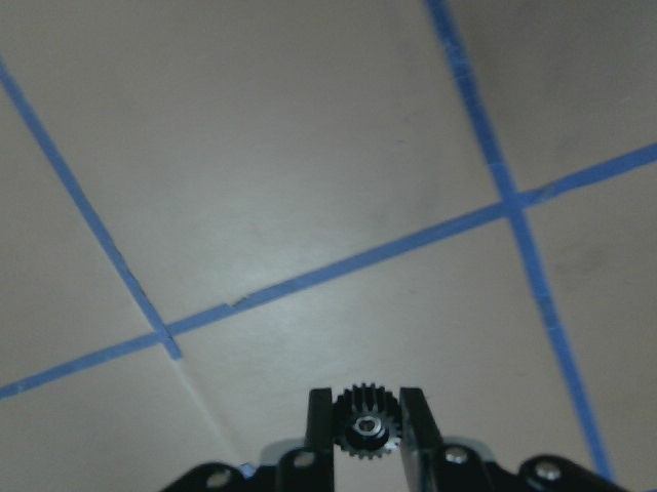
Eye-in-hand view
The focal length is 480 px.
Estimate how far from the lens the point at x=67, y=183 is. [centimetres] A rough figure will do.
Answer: 30 centimetres.
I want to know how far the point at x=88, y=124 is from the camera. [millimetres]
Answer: 288 millimetres.
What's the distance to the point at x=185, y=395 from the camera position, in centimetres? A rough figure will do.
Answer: 35 centimetres.
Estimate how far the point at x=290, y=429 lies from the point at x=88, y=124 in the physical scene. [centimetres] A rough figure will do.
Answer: 25 centimetres.
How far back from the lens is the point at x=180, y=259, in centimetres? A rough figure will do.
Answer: 31 centimetres.
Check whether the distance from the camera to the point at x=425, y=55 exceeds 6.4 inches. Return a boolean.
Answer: True
